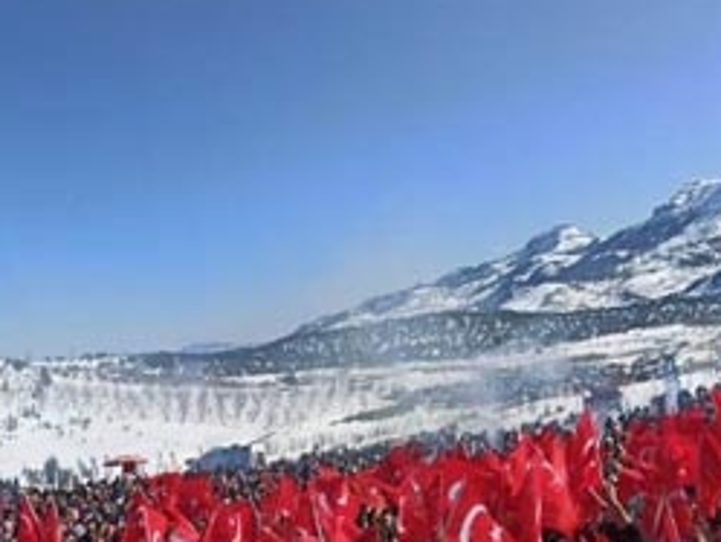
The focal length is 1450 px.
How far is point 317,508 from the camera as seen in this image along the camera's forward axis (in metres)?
13.2

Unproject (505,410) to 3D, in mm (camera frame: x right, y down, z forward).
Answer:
(7116, 6825, 70563)

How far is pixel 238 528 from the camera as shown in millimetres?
13568

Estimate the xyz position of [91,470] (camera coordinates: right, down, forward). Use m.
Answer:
(-12.30, 9.17, 66.46)

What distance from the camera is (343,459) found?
44612mm

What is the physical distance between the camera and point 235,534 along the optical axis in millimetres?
13449

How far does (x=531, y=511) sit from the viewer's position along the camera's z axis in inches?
393

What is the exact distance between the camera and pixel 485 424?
65536 mm

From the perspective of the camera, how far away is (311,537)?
40.7ft

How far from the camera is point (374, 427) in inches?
3027

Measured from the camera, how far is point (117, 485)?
40.7m
